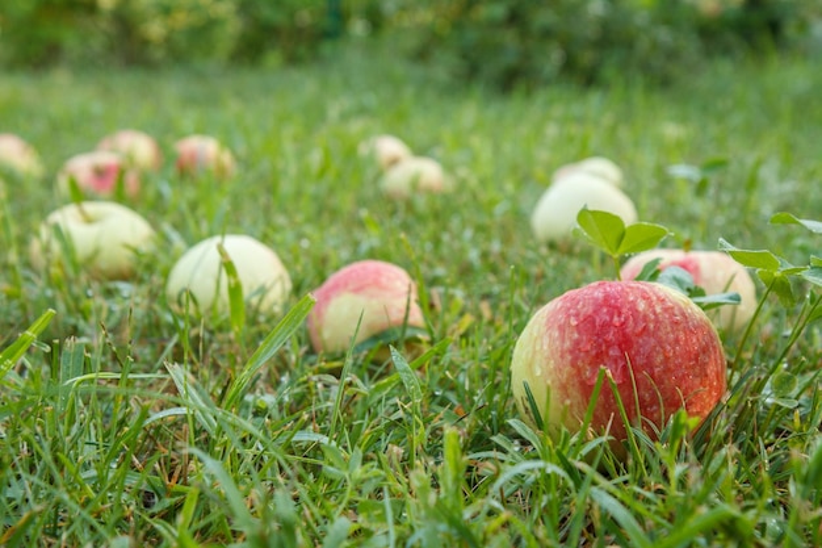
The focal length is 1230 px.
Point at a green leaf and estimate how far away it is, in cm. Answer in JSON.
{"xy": [268, 350], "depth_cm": 48.1}
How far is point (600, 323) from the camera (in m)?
0.45
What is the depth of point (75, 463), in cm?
44.6
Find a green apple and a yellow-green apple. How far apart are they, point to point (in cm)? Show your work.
Green apple: pixel (216, 280), depth ≈ 61.7 cm
Yellow-green apple: pixel (627, 354), depth ≈ 44.8 cm
Difference across the image ≈ 17.8 cm
Depth difference = 61.7 - 44.8 = 16.9 cm
Total distance = √(difference across the image² + depth difference²) = √(17.8² + 16.9²) = 24.5 cm
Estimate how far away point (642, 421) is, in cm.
45.4
